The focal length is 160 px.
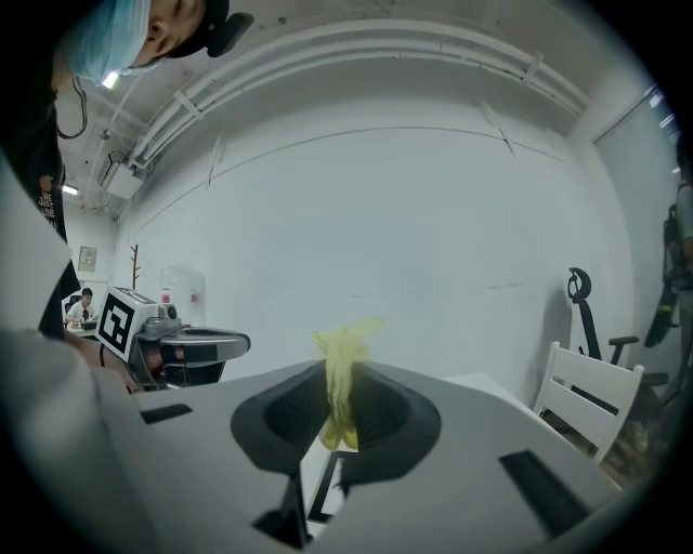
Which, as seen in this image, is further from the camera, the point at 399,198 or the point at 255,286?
the point at 255,286

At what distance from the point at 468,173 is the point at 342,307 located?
1.117 m

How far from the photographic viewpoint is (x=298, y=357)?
86.1 cm

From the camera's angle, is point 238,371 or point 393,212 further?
point 238,371

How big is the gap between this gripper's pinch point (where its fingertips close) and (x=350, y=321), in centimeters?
75.1

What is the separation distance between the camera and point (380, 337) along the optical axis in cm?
80.4

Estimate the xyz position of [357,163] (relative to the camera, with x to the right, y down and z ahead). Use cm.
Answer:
(7.9, -70.2, 88.4)

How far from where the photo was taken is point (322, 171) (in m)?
0.913

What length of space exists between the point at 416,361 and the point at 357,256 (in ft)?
2.080

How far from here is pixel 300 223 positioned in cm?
91.2

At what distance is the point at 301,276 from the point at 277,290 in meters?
0.170

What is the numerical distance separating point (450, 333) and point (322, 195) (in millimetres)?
1052

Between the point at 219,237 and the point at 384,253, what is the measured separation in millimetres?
1156

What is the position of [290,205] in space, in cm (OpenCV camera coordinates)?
(-33.2, -45.1, 93.0)

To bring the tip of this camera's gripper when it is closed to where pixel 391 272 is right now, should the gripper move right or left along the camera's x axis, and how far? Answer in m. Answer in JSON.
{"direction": "right", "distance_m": 0.244}

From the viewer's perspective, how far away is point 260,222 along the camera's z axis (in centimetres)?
95.9

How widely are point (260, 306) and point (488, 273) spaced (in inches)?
52.17

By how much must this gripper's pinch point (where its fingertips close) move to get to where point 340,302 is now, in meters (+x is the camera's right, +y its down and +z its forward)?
(-0.016, 0.073, 0.744)

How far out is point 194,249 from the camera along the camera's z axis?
3.473 feet

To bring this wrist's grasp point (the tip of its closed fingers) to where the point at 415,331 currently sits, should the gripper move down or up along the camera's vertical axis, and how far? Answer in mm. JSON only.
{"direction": "down", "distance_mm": 219}

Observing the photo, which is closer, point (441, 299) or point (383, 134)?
point (441, 299)

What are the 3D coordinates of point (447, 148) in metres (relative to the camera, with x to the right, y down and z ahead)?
(0.668, -0.844, 0.796)

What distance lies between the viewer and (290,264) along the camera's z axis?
0.906 metres

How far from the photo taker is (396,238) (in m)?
0.823

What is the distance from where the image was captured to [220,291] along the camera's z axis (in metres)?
0.981
